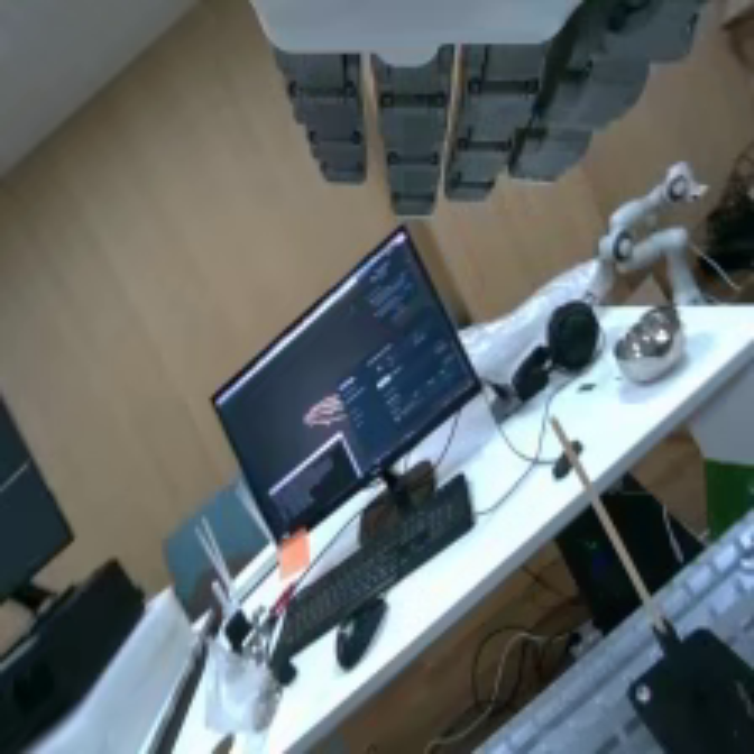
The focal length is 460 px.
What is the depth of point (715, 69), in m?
2.732
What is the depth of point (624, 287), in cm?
280.0
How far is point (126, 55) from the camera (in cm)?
261.9
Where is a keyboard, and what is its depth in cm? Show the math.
Pixel: (446, 516)
Edges: (278, 641), (469, 497)
Size in the image = √((469 − 278)² + (641 − 497)²) = 239 px
True size ≈ 44.6 cm
Distance from the camera = focal length × true size ÷ size in the image = 460 × 44.6 ÷ 239 = 85.8 cm
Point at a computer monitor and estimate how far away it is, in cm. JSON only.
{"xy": [378, 361], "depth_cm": 104.5}
